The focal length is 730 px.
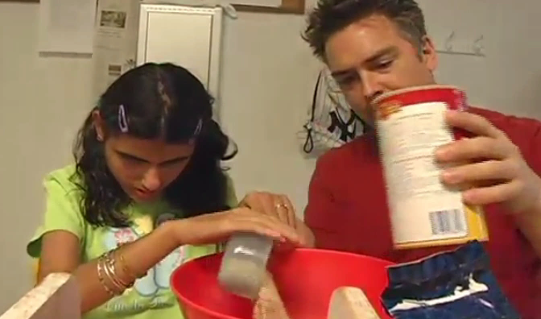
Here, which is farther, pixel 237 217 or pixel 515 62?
pixel 515 62

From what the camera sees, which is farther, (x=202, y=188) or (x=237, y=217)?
(x=202, y=188)

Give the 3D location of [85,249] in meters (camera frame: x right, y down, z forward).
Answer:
(-0.30, 0.15, 1.20)

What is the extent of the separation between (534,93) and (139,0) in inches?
40.4

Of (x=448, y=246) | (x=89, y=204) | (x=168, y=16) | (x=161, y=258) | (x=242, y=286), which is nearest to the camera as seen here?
(x=448, y=246)

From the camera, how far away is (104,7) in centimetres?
176

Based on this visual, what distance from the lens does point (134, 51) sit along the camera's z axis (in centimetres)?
175

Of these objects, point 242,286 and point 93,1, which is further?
point 93,1

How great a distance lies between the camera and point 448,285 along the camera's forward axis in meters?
0.49

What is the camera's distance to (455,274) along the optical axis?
491 millimetres

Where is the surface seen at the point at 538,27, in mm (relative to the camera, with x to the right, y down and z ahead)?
(690, -338, 1869)

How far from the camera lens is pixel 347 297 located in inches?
17.8

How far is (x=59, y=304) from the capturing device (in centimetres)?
47

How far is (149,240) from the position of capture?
0.84m

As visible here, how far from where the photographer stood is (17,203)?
1.80 metres

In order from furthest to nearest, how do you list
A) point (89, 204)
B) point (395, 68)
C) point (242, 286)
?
point (89, 204) > point (395, 68) > point (242, 286)

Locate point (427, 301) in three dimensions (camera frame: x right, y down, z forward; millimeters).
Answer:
(105, 95, 485)

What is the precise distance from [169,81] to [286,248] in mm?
519

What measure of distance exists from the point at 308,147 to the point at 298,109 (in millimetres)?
100

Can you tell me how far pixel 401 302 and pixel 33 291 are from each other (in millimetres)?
242

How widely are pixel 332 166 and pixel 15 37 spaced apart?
100 cm

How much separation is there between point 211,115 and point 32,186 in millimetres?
720

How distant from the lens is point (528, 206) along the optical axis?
26.7 inches
